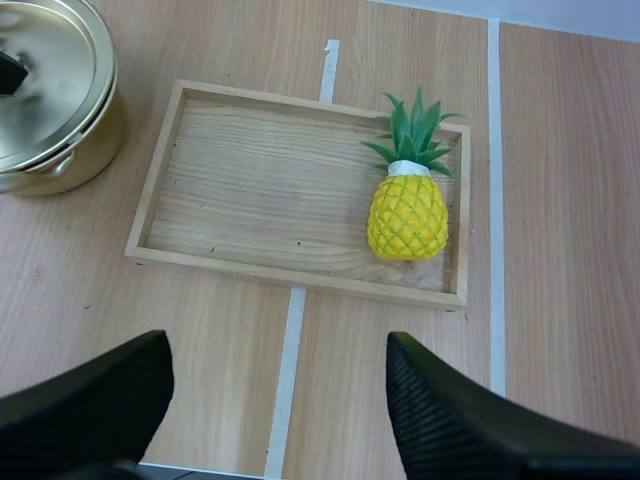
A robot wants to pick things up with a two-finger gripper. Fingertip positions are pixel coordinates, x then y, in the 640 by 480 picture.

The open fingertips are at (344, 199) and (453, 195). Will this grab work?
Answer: Yes

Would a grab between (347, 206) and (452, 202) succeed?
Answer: Yes

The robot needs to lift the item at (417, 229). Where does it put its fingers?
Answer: [[361, 186], [451, 183]]

